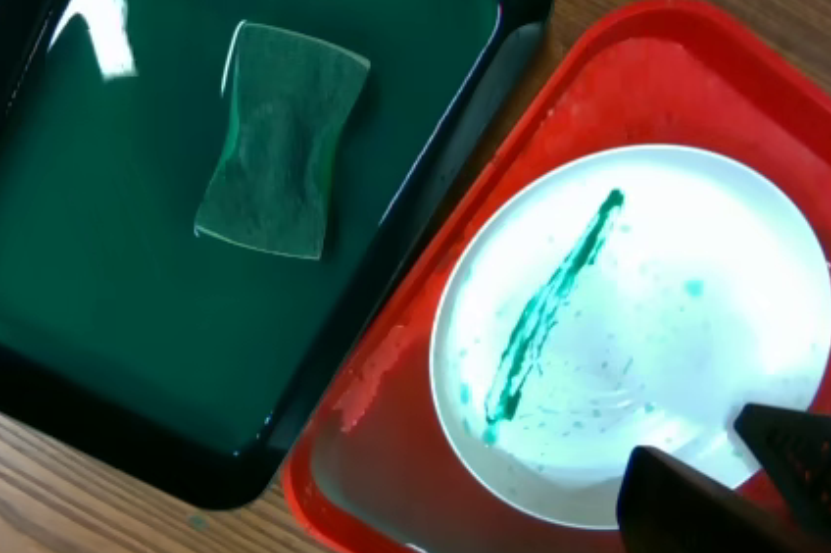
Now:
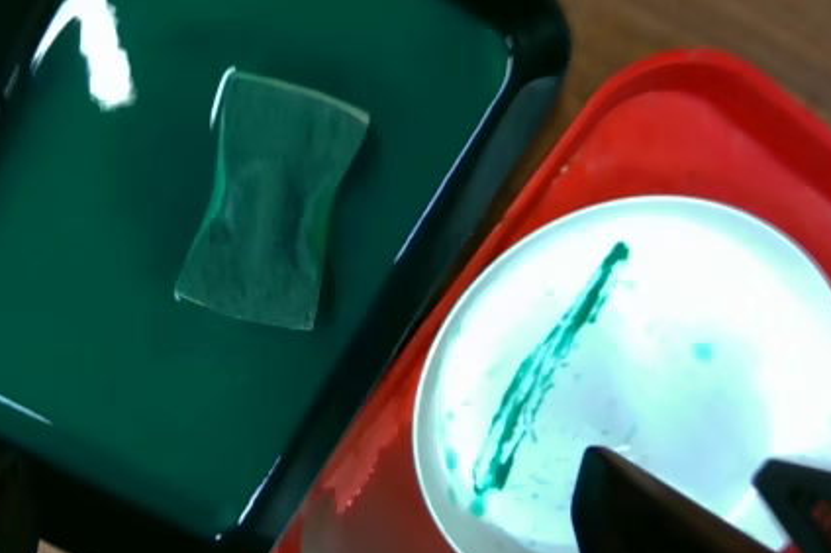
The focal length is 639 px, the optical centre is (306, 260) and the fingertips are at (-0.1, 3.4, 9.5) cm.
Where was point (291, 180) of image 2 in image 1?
[299, 120]
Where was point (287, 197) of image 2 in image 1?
[295, 136]
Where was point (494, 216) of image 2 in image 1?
[484, 154]
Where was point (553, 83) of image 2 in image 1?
[539, 28]
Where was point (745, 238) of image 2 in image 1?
[727, 180]
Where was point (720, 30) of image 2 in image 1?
out of view
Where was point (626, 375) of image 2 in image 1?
[622, 311]
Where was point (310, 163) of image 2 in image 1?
[317, 104]
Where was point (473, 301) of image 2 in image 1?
[481, 246]
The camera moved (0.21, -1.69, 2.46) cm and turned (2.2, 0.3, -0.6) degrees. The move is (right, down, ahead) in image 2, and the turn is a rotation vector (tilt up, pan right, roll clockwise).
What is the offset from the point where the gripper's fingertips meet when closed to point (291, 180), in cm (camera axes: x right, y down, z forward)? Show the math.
In image 1: (299, 120)
Lens distortion: small
Corrected for the turn = (299, 120) rotated by (-2.2, -0.3, 0.6) degrees = (297, 145)
Parallax in y = 145 − 180 = -35 px
Pixels from centre = 145 − 260 = -115 px
Depth = (focal length × move down − pixels from centre × move ahead) ÷ parallax = (639 × (-1.69) − (-115) × 2.46) ÷ (-35) = (-1079.91 − (-282.9)) ÷ (-35) = -797.01 ÷ (-35) = 22.8 cm
Right of the camera = (x − centre x) × depth ÷ focal length = (291 − 306) × 22.8 ÷ 639 = -0.5 cm
Down from the camera = (y − centre y) × depth ÷ focal length = (180 − 260) × 22.8 ÷ 639 = -2.9 cm
Offset = (right, down, depth) − fingertips = (-0.5, -2.9, 22.8) − (-0.1, 3.4, 9.5) = (-0.4, -6.3, 13.3) cm
Is that point where the fingertips would close? no
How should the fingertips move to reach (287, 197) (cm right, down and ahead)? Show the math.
In image 1: (295, 136)
Lens distortion: small
Corrected for the turn = (295, 136) rotated by (-2.2, -0.3, 0.6) degrees = (293, 161)
Parallax in y = 161 − 197 = -36 px
Pixels from centre = 161 − 260 = -99 px
Depth = (focal length × move down − pixels from centre × move ahead) ÷ parallax = (639 × (-1.69) − (-99) × 2.46) ÷ (-36) = (-1079.91 − (-243.54)) ÷ (-36) = -836.37 ÷ (-36) = 23.2 cm
Right of the camera = (x − centre x) × depth ÷ focal length = (287 − 306) × 23.2 ÷ 639 = -0.7 cm
Down from the camera = (y − centre y) × depth ÷ focal length = (197 − 260) × 23.2 ÷ 639 = -2.3 cm
Offset = (right, down, depth) − fingertips = (-0.7, -2.3, 23.2) − (-0.1, 3.4, 9.5) = (-0.6, -5.7, 13.7) cm
Is that point where the fingertips would close? no
